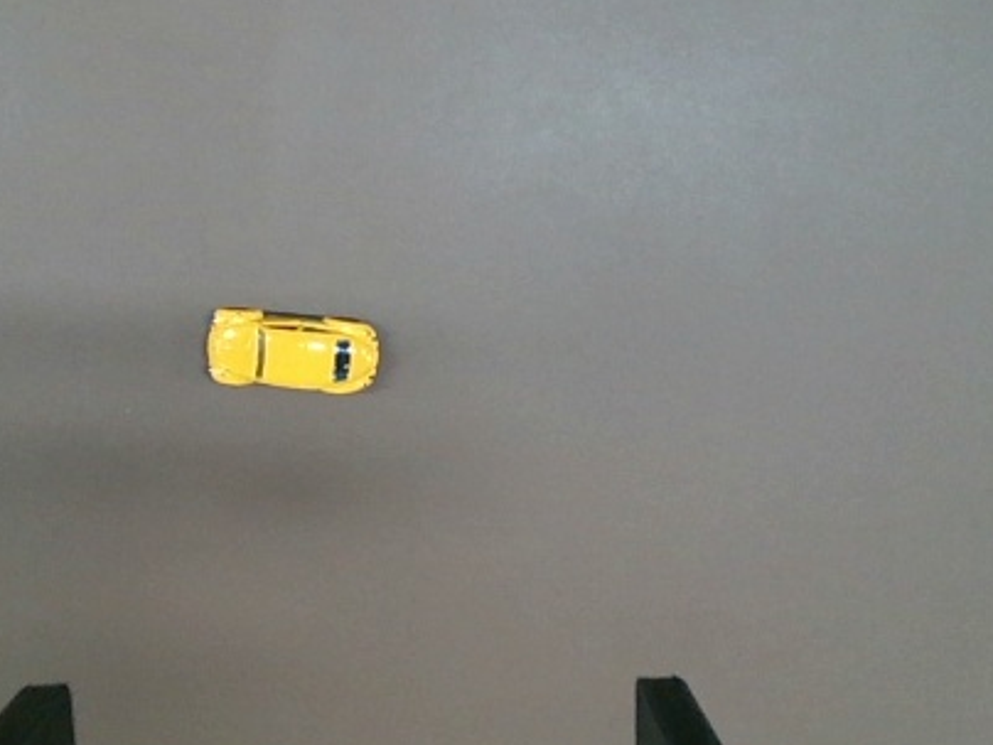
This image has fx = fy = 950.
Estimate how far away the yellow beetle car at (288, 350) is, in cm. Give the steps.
Actual size ≈ 10.4 cm
Opposite edges: (207, 344), (376, 357)
Size in pixels = sqrt((376 - 207)^2 + (357 - 344)^2) = 169 px
Distance from the camera = focal length * actual size / size in pixels = 950 * 10.4 / 169 = 58.5 cm
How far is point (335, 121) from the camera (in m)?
0.587
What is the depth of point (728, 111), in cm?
57.4
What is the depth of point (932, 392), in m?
0.596
